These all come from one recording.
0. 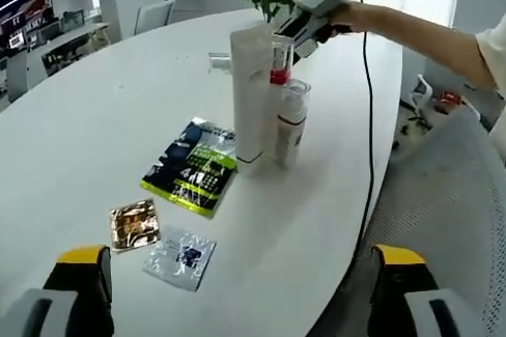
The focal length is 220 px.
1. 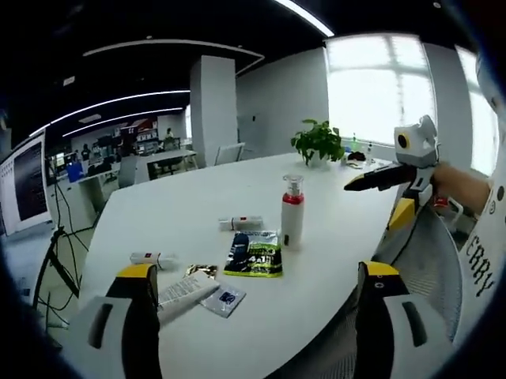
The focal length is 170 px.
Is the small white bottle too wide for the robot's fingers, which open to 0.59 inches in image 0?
yes

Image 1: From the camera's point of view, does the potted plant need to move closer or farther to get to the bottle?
closer

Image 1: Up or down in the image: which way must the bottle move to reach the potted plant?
up

